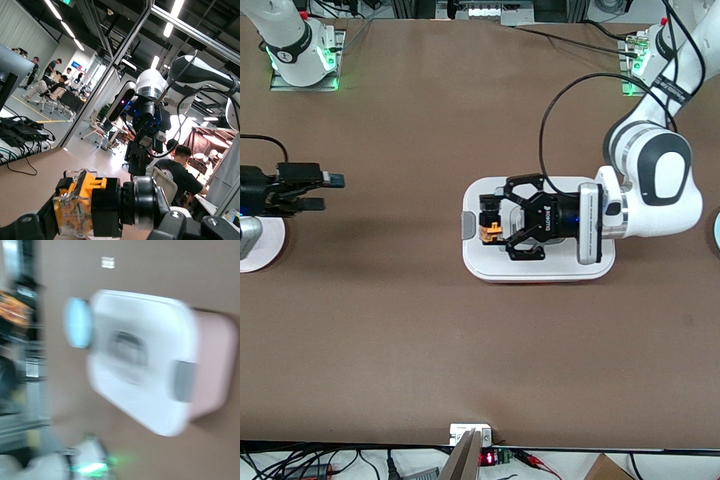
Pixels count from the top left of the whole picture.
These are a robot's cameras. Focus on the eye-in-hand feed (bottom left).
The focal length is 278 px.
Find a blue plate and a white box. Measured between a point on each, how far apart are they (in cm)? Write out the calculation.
Blue plate: pixel (77, 323), depth ≈ 104.5 cm
White box: pixel (152, 369), depth ≈ 49.1 cm
Difference across the image ≈ 35.5 cm
Depth difference = 104.5 - 49.1 = 55.4 cm
Total distance = √(difference across the image² + depth difference²) = √(35.5² + 55.4²) = 65.8 cm
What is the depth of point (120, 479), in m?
0.995
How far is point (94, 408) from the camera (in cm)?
107.7
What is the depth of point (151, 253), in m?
0.675
